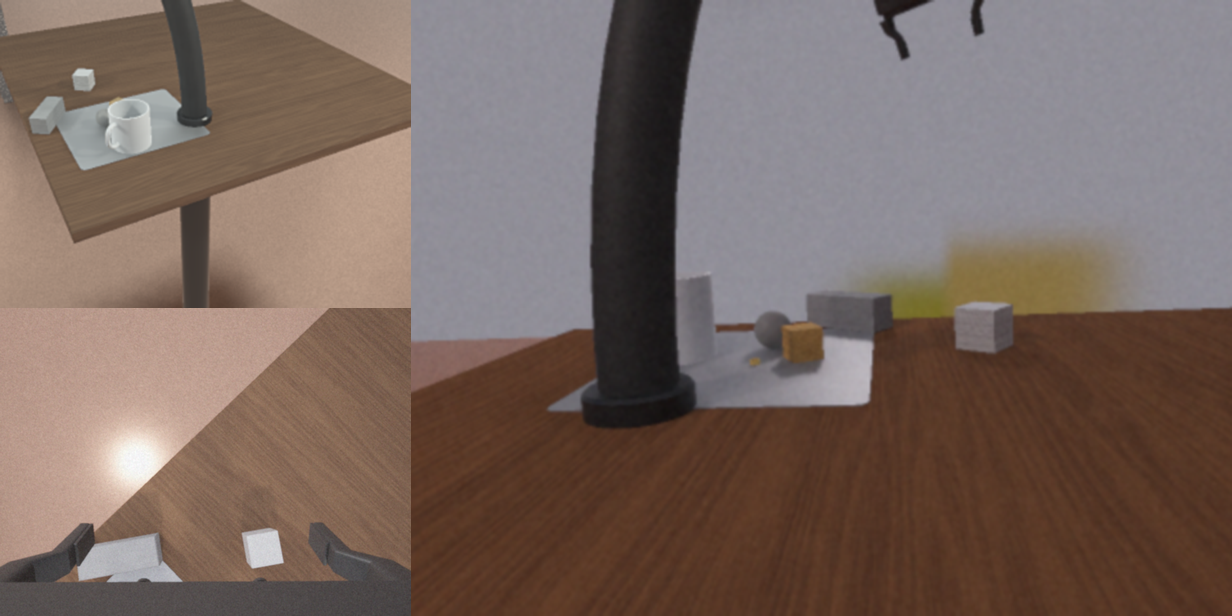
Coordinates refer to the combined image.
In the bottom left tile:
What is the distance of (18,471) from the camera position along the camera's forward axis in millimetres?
1296

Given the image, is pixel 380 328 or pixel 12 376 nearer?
pixel 380 328

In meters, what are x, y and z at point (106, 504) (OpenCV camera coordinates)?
(-0.417, 0.180, 1.290)

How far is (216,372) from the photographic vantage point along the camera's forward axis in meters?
1.379

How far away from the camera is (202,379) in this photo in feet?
4.504

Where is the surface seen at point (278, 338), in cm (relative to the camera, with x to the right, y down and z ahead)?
(33.5, -56.8, 140.9)

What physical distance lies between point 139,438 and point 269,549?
1003mm

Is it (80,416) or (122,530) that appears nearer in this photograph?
(122,530)

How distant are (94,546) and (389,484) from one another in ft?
1.510

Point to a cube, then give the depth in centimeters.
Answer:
(262, 547), 42.8 centimeters

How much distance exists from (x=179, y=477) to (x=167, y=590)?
400 millimetres

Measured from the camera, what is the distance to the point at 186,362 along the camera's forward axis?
1.380 metres

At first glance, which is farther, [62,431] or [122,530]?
[62,431]

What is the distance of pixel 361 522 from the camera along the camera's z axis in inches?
18.94

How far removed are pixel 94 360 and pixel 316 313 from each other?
104.4cm

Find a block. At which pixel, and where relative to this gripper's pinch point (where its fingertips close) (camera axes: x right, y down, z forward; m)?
(121, 557), offset (-0.113, 0.097, 0.275)

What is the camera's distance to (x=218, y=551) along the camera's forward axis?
0.469 metres

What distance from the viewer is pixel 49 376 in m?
1.352

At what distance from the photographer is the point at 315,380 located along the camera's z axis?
50.8cm
